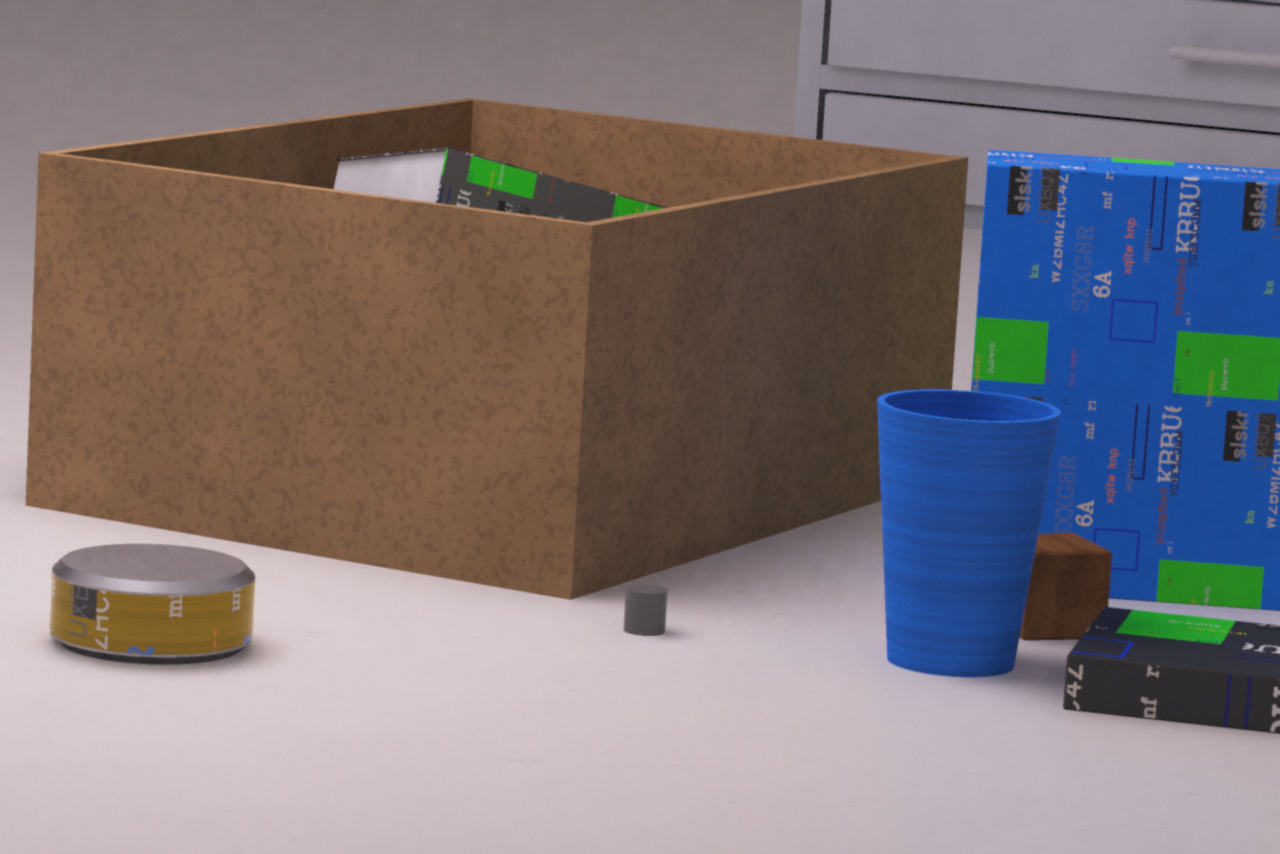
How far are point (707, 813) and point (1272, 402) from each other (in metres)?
0.513

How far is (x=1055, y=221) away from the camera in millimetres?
2185

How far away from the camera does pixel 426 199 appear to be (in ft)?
7.646

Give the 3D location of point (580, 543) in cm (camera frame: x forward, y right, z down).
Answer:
(214.2, -2.7, 5.2)

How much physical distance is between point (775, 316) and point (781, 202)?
0.055 m

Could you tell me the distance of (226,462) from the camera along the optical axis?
2.221 meters

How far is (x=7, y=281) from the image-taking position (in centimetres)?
297.5

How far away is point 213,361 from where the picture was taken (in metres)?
2.217

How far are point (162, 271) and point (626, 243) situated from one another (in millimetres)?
232

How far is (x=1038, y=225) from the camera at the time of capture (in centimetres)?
218.6

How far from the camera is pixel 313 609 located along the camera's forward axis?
209.0 cm

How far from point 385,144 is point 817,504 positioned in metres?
0.331

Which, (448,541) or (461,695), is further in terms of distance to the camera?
(448,541)

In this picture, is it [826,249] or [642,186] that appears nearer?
[826,249]

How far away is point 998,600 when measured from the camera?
2028 millimetres

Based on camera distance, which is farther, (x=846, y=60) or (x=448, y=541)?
(x=846, y=60)

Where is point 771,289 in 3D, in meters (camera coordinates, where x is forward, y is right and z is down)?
(2.278, 0.063, -0.066)
